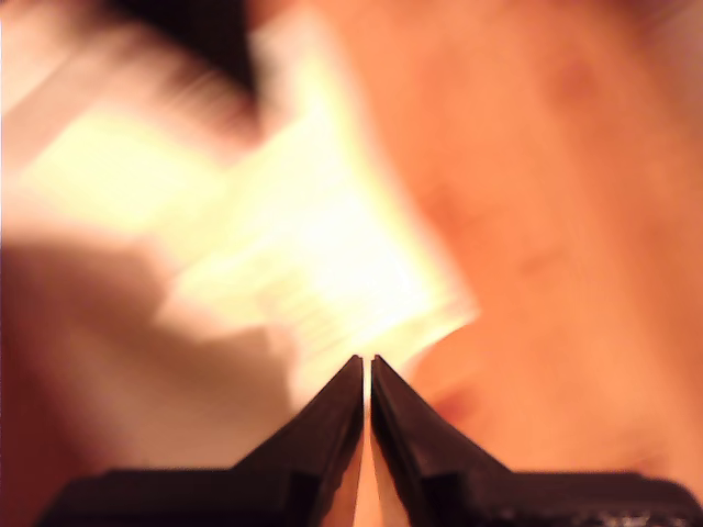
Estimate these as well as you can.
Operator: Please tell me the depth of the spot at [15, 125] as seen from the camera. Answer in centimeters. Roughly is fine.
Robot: 24 cm
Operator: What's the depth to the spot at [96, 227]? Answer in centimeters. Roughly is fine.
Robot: 23 cm
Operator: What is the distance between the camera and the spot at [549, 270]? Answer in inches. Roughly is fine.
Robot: 14 in
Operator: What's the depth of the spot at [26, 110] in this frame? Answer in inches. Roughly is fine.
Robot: 9 in
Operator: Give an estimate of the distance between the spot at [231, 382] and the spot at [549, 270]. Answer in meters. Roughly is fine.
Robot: 0.24 m
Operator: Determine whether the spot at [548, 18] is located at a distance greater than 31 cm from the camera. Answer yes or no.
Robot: yes
